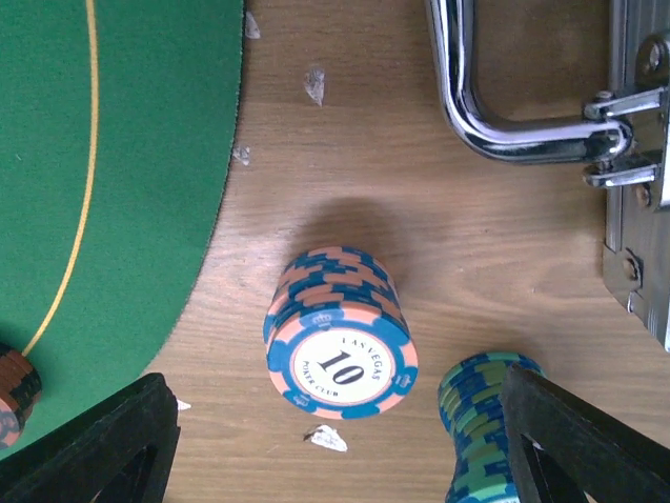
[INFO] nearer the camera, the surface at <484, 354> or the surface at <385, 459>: the surface at <484, 354>
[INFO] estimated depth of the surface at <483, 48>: 10 centimetres
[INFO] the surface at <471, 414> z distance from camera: 13 centimetres
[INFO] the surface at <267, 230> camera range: 12 centimetres
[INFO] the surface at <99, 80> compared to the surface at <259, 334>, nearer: the surface at <99, 80>
